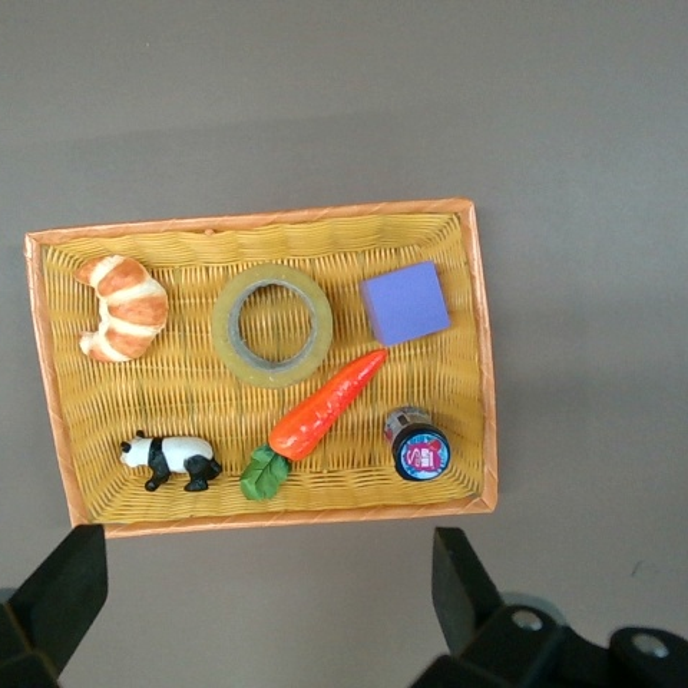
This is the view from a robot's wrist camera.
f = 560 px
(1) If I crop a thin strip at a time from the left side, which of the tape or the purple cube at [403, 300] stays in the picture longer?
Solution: The purple cube
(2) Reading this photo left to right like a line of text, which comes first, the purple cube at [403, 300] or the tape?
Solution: The tape
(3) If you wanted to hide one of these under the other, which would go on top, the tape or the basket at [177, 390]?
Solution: The basket
